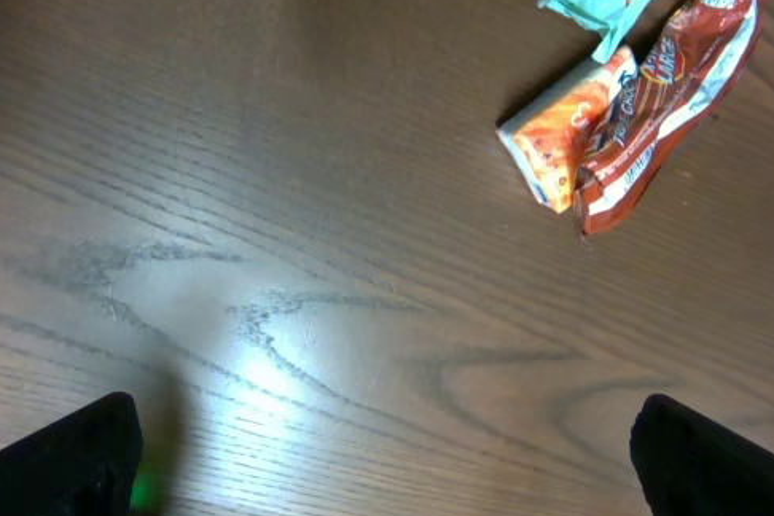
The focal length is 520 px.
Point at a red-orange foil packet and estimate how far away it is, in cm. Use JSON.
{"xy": [693, 64], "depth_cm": 25.2}
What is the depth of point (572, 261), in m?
0.313
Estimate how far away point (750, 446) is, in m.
0.071
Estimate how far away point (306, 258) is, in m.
0.287
